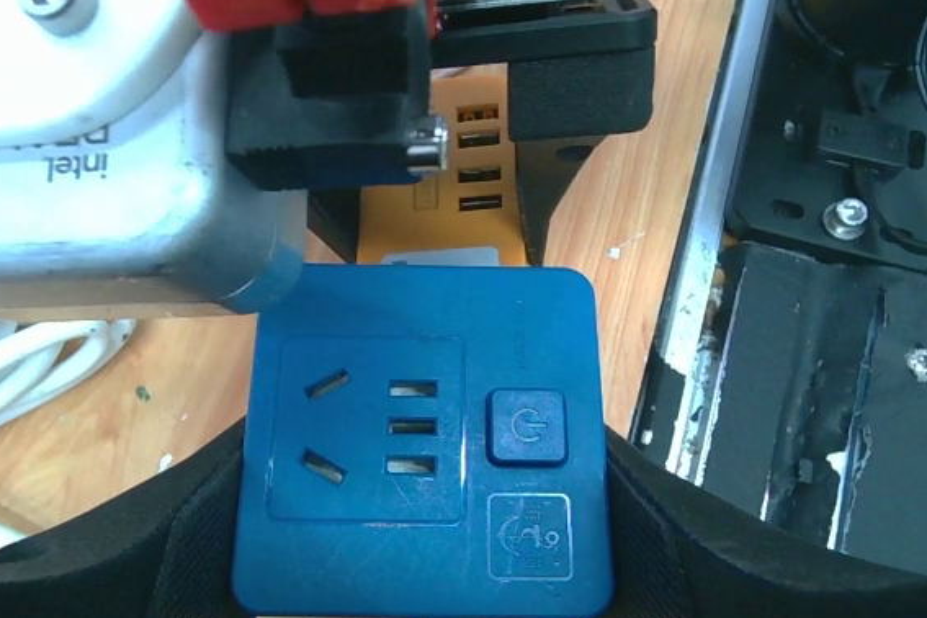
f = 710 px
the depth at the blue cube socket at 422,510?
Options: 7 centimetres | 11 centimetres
11 centimetres
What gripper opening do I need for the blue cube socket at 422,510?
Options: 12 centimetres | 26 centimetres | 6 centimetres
6 centimetres
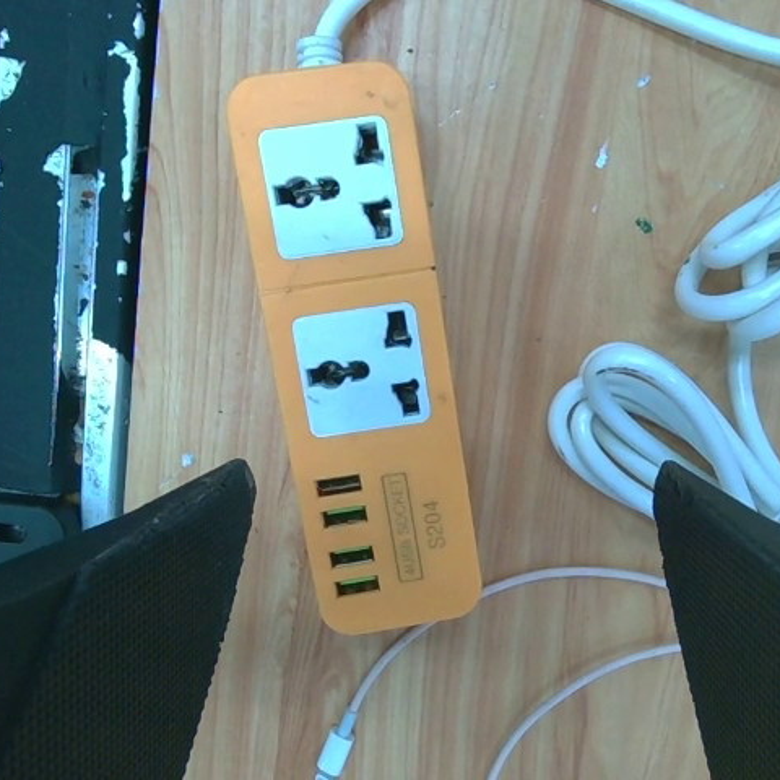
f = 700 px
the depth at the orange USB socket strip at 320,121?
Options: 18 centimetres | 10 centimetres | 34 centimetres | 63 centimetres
18 centimetres
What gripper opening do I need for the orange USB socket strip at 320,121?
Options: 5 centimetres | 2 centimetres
5 centimetres
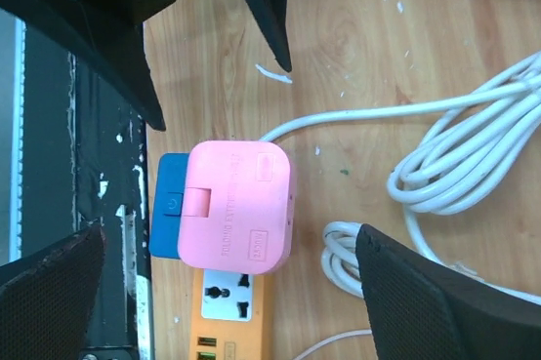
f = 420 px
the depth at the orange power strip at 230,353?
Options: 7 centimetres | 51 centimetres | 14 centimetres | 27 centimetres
27 centimetres
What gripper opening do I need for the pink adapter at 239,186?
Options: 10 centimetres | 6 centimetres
6 centimetres
